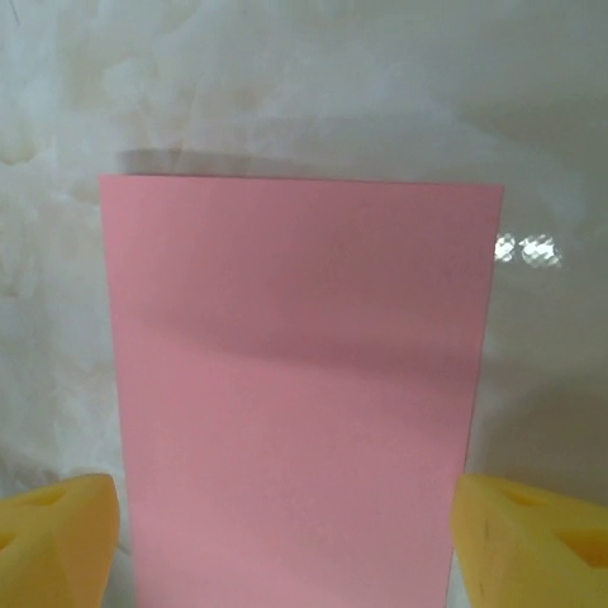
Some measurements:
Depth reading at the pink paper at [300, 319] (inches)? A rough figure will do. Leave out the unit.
4

